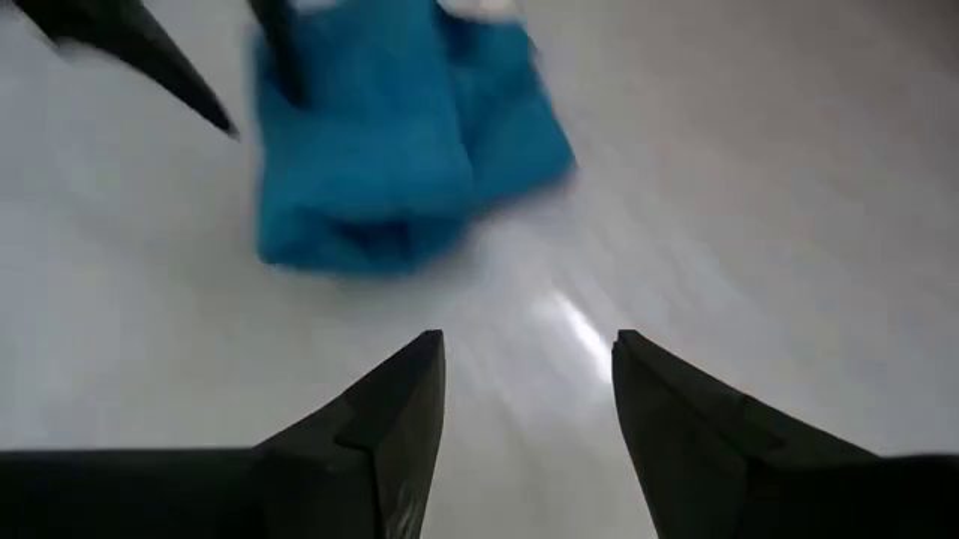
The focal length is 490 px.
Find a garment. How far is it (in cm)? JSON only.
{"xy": [391, 150], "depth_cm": 22.9}
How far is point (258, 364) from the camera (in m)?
0.25
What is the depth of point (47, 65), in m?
0.34
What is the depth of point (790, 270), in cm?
23.2
